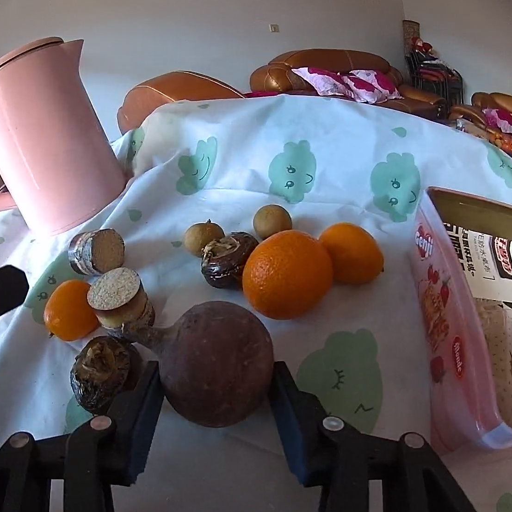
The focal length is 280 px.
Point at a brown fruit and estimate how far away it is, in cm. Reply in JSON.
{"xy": [217, 363], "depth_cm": 9.3}
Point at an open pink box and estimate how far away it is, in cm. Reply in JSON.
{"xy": [438, 310], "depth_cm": 10.6}
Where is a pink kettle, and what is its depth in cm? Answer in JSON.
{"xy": [45, 134], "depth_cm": 21.0}
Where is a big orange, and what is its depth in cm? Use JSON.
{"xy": [287, 273], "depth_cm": 12.2}
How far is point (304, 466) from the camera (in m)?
0.063
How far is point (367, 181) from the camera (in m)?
0.194
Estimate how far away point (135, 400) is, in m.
0.088
